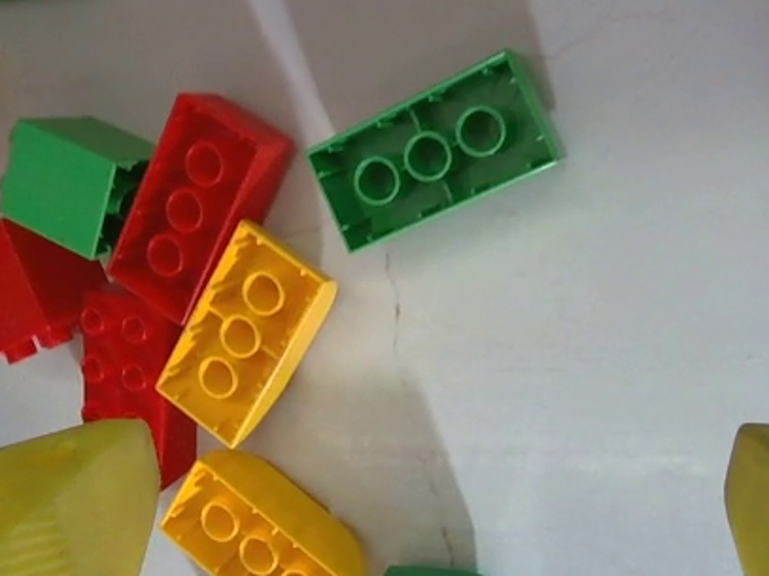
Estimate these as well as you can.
**Question:** State whether the gripper appears to the left or right of the green lego at [68, 184] in the photo.
**Answer:** Right

**Question:** Toward the green brick at [477, 135]: must the green lego at [68, 184] shift left or right in the frame?
**Answer:** Right

**Question:** Moving forward 30 centimetres, would the gripper's fingertips go farther than the green lego at [68, 184]? Write 1 for yes and 0 for no.
**Answer:** 1

